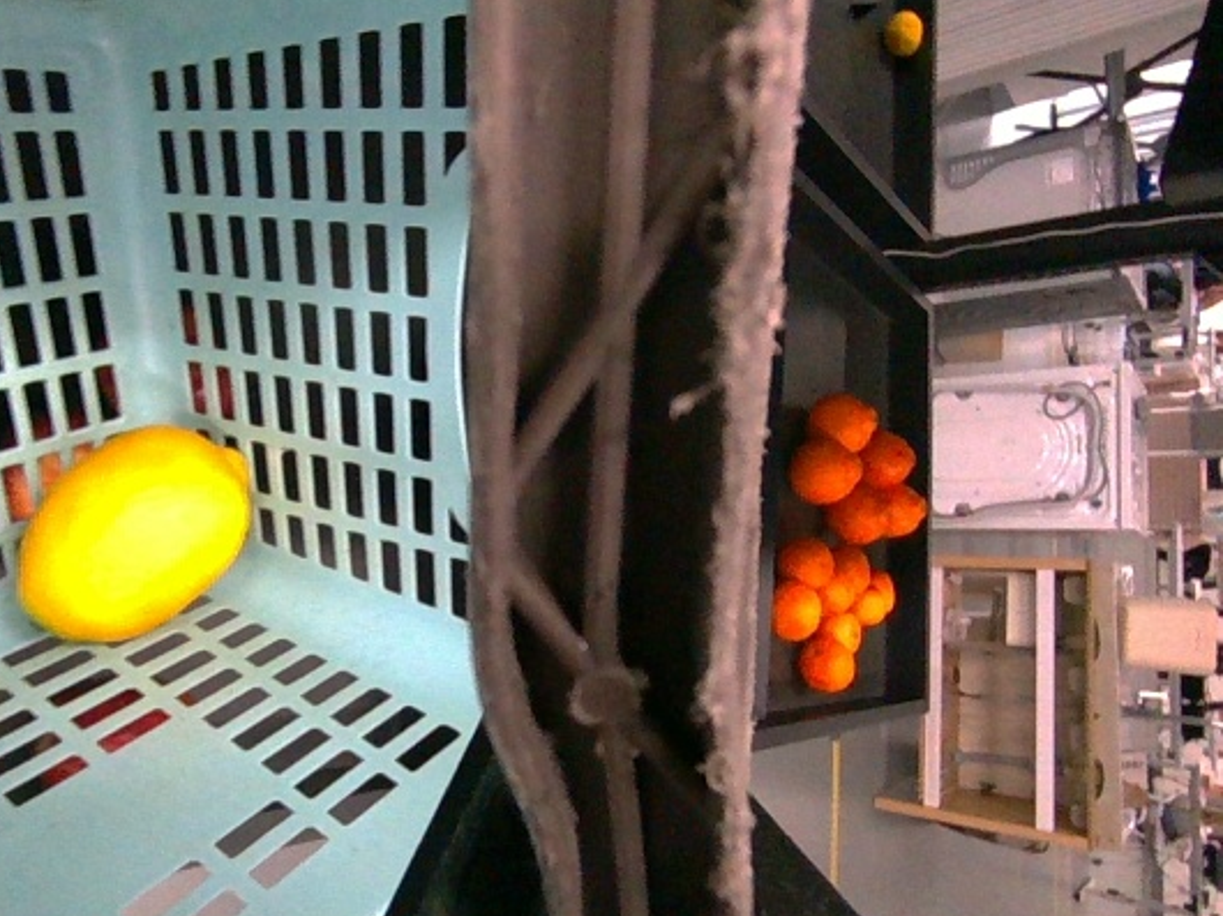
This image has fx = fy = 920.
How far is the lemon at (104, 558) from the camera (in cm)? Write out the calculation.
Real size ~ 4.7 cm
Edge pixels: (35, 619), (229, 449)
Size in the image = sqrt((229 - 35)**2 + (619 - 449)**2) = 258 px
Depth = focal length * real size / size in the image = 920 * 4.7 / 258 = 16.8 cm
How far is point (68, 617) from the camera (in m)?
0.165
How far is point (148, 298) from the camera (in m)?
0.183
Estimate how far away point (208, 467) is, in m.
0.176
